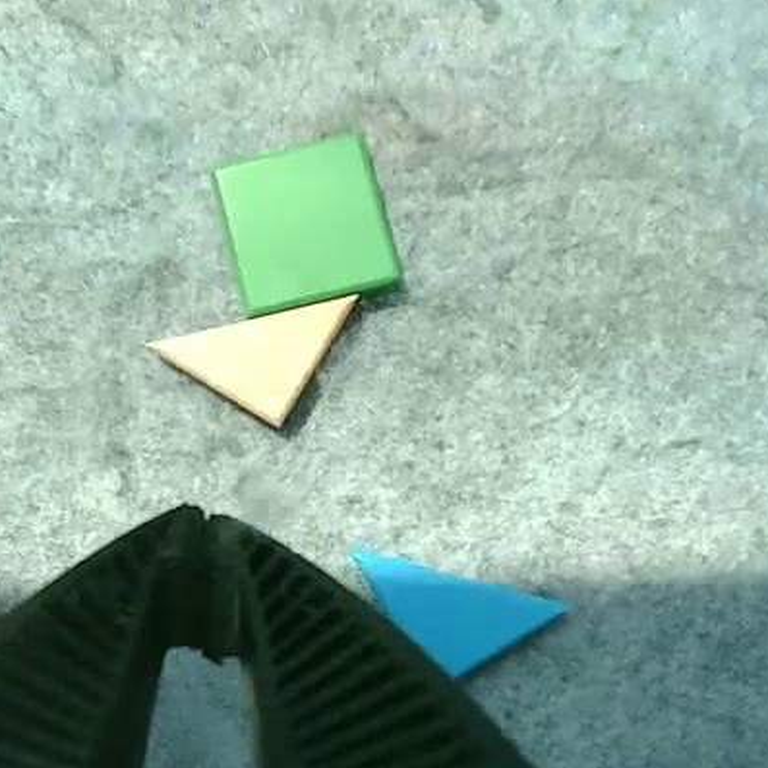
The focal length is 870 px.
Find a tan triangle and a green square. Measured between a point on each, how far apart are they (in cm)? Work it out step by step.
Tan triangle: at (262, 358), depth: about 19.2 cm
Green square: at (306, 223), depth: about 19.4 cm
Gap in the image plane: about 3.2 cm
Depth gap = 19.4 - 19.2 = 0.2 cm
Total distance = sqrt(gap in the image plane^2 + depth gap^2) = sqrt(3.2^2 + 0.2^2) = 3.2 cm
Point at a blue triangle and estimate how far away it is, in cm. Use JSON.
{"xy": [451, 614], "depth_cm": 18.9}
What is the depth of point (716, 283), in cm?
19.9
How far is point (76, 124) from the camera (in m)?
0.207
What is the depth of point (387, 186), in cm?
20.4
